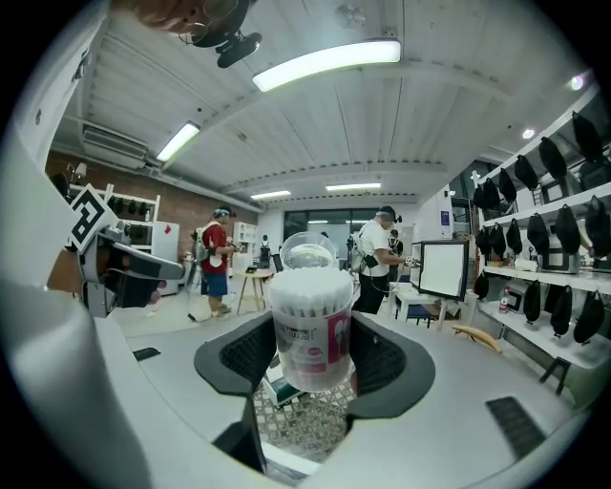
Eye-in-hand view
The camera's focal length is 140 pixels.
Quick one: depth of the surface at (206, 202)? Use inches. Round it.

The camera is 140 in from the surface at (206, 202).

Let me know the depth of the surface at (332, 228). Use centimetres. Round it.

481 cm from the camera.

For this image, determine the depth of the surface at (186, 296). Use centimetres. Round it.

It's 241 cm away.

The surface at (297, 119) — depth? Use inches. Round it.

64 in, roughly.

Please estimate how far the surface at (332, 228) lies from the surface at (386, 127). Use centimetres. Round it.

Around 345 cm, point to point.

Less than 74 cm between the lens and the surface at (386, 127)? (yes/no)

No.

